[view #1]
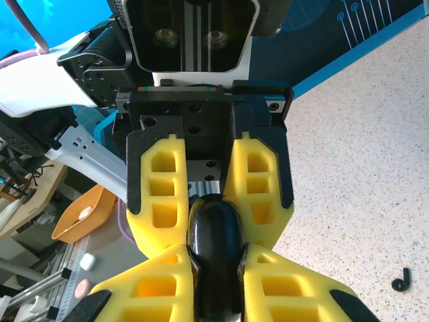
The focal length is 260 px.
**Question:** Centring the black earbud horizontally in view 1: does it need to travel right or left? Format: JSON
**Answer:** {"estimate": "left"}

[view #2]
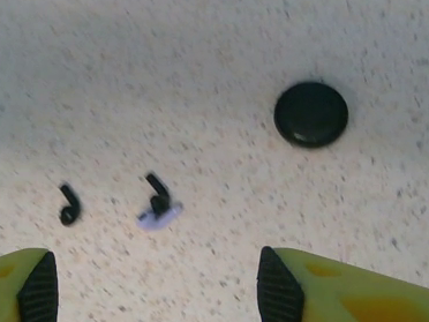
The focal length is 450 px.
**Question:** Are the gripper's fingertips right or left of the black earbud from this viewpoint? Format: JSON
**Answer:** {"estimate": "right"}

